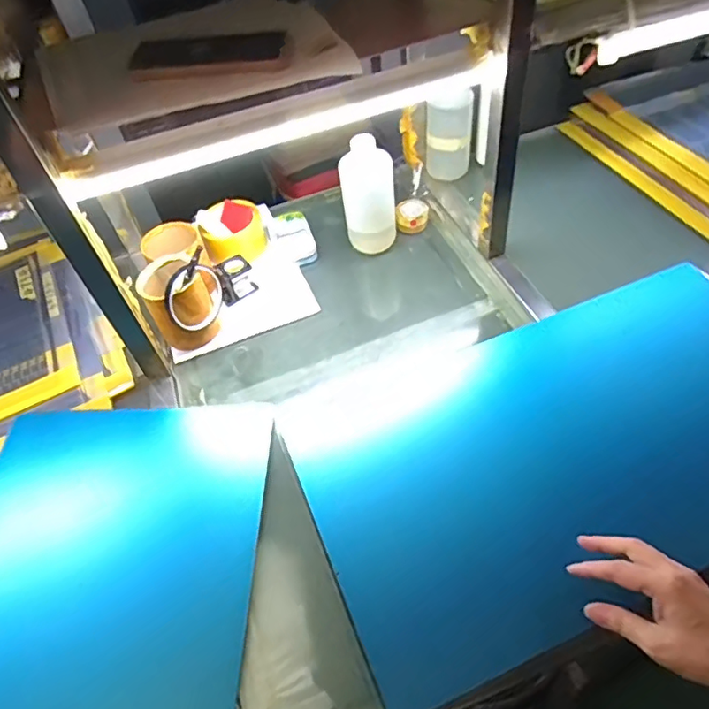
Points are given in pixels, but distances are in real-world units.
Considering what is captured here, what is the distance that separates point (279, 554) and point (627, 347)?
56.1 cm

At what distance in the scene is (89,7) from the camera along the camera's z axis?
1.38 metres

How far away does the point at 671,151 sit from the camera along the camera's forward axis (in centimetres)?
94.8

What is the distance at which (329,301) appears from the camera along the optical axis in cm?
82.0

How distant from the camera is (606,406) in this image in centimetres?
83.7

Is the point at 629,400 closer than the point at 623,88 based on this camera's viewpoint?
Yes

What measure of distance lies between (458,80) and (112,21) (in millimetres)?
1043

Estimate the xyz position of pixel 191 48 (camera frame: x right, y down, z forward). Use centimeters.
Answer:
(-17.5, -32.9, 59.0)

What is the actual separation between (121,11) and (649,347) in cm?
149.4

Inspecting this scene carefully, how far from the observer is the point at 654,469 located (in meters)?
0.85

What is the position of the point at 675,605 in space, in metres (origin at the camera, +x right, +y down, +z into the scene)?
(0.241, 0.188, 0.407)

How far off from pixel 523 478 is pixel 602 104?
755 mm

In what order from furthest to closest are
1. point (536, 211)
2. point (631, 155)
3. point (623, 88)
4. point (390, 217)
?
point (623, 88)
point (536, 211)
point (631, 155)
point (390, 217)

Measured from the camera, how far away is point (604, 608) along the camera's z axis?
45.0cm

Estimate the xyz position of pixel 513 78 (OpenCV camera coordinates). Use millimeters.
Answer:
(180, -314, 621)

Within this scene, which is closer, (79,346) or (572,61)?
(572,61)

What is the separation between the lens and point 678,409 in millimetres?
791

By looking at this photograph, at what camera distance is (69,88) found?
0.57m

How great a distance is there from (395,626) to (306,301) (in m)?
0.57

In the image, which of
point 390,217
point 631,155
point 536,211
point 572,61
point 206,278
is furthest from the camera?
point 536,211

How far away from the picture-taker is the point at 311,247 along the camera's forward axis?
2.839 ft

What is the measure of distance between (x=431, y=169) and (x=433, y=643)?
0.82 m

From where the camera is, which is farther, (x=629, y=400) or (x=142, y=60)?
(x=629, y=400)
